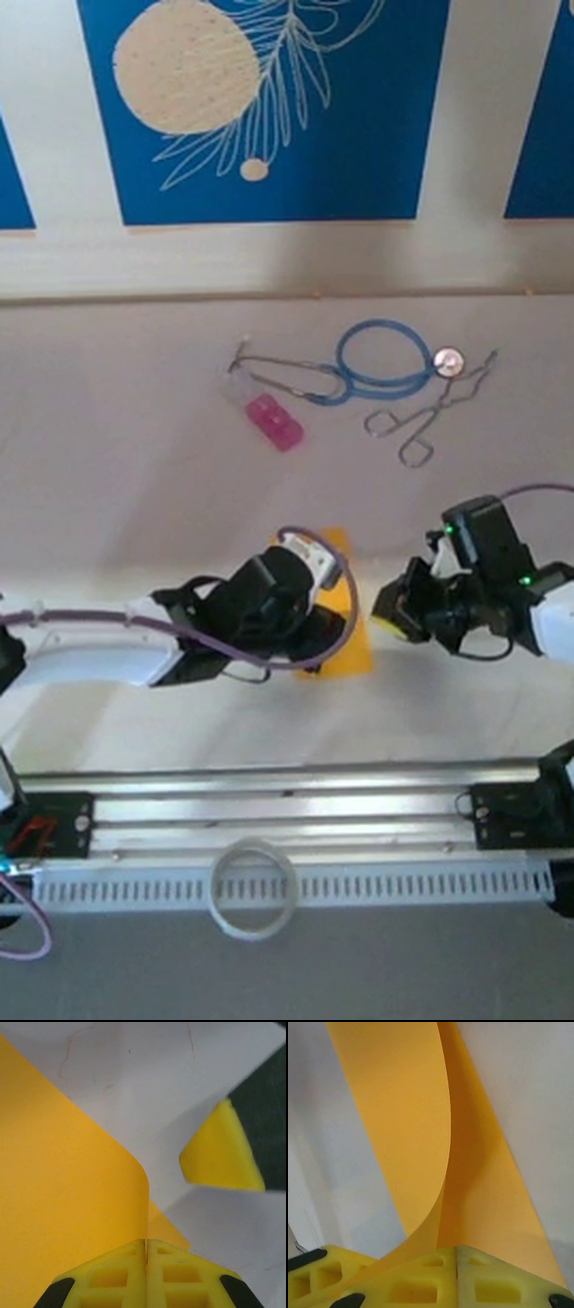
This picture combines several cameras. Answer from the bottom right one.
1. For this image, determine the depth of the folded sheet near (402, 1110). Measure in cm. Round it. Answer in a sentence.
Along the camera's viewing axis, the folded sheet near (402, 1110) is 17 centimeters out.
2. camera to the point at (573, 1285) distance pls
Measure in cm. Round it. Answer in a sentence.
The point at (573, 1285) has a depth from the camera of 12 centimeters.
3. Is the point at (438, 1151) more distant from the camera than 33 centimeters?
no
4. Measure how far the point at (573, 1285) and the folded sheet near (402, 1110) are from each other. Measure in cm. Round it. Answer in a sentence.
From the point at (573, 1285) to the folded sheet near (402, 1110) it is 12 centimeters.
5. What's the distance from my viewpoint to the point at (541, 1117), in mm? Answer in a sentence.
Measured from the camera, the point at (541, 1117) is 103 millimeters away.
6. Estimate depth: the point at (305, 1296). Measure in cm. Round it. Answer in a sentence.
From the lens, the point at (305, 1296) is about 12 centimeters away.
